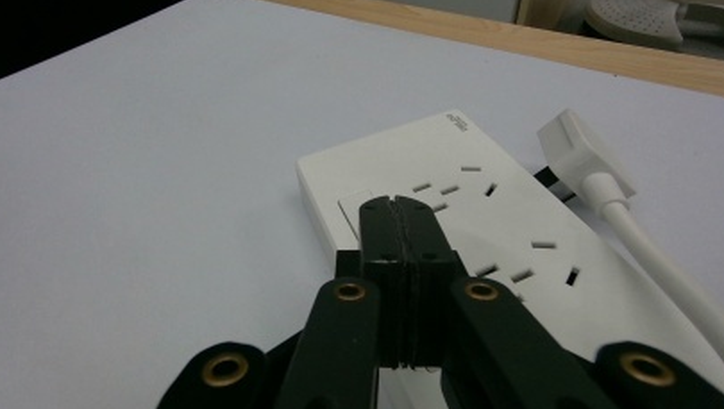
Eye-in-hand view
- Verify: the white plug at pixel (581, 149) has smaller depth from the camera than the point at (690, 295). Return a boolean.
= False
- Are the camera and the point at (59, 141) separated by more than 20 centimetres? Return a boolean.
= True
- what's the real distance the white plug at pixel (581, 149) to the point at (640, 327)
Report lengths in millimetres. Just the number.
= 63
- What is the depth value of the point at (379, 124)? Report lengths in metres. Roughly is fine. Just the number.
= 0.23
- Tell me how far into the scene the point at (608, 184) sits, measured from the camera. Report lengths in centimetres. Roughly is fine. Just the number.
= 14
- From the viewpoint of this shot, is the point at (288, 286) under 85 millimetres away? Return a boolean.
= False
